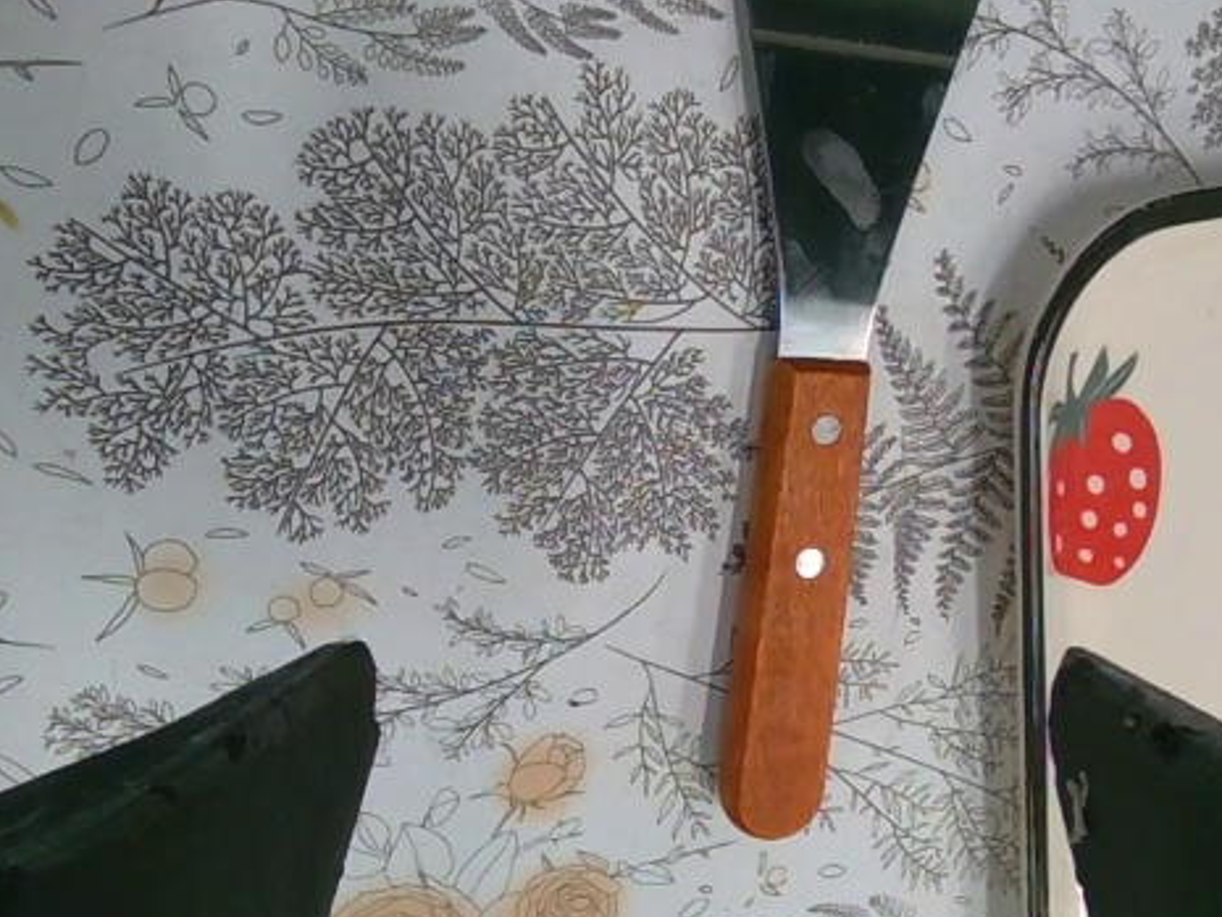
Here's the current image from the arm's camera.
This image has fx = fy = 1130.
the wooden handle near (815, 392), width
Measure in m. About 0.024 meters.
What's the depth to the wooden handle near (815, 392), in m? 0.246 meters from the camera.
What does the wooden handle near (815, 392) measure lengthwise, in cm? I'd put the wooden handle near (815, 392) at 11.4 centimeters.
